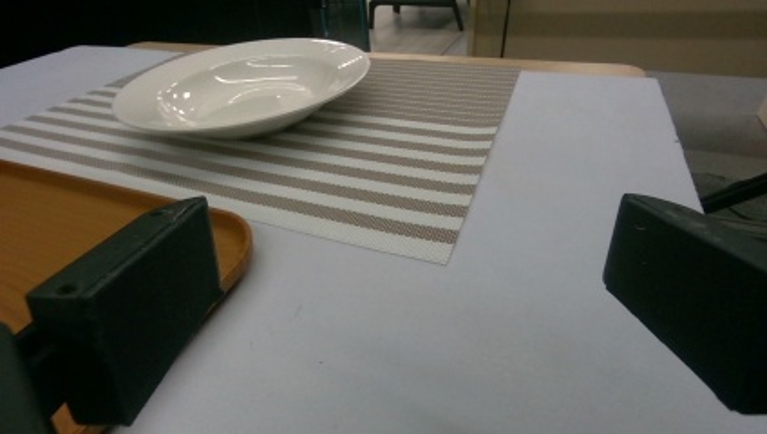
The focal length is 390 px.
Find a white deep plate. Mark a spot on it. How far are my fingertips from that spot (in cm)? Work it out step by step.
Where the fingertips would meet: pixel (414, 239), depth ≈ 11.2 cm
White deep plate: pixel (236, 91), depth ≈ 38.6 cm
Forward = object depth - fingertip depth = 38.6 - 11.2 = 27.4 cm
Right of the fingertips ≈ -15.3 cm
Down from the fingertips ≈ -13.0 cm
Straight-line distance = sqrt(forward^2 + right^2 + down^2) = sqrt(27.4^2 + (-15.3)^2 + (-13.0)^2) = 34.0 cm
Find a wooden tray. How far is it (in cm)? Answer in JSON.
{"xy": [62, 210], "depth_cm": 25.1}
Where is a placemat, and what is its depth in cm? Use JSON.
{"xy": [360, 178], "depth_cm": 26.3}
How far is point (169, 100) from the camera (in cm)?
34.6
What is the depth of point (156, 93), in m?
0.344
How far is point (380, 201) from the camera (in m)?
0.241
